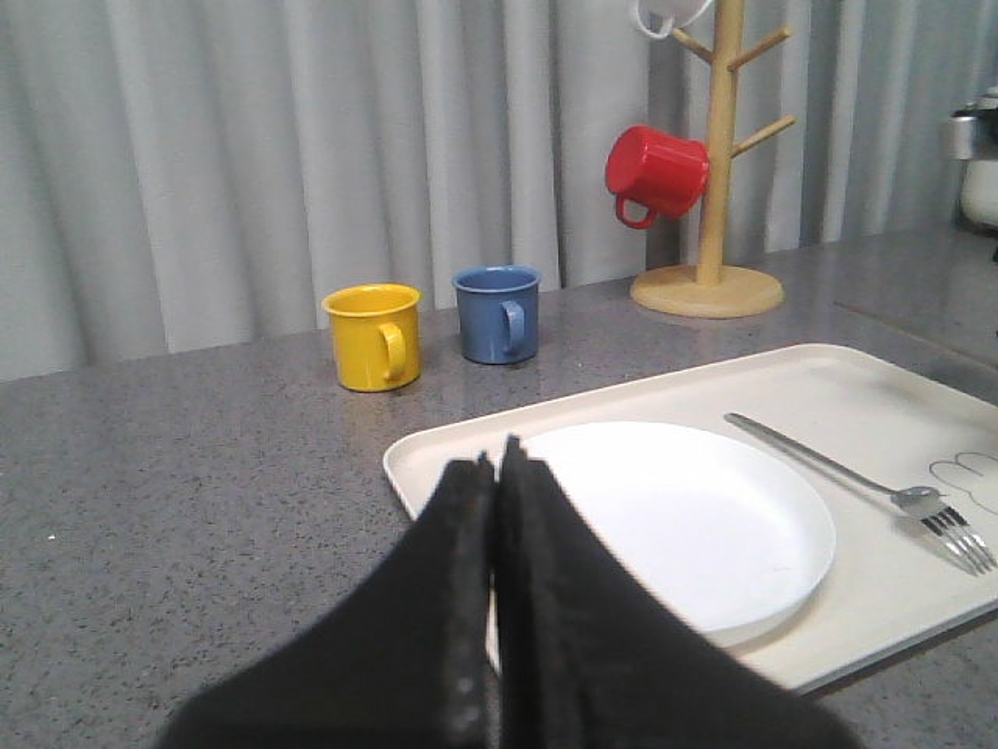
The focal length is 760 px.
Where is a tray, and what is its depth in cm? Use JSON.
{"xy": [861, 409], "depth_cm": 53.3}
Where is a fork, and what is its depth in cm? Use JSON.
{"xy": [920, 503], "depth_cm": 41.6}
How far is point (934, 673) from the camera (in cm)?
31.2
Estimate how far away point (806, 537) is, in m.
0.382
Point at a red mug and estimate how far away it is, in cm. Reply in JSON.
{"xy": [657, 170], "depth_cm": 68.9}
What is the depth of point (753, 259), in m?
0.925
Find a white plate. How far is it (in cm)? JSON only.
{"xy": [725, 534], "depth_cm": 40.0}
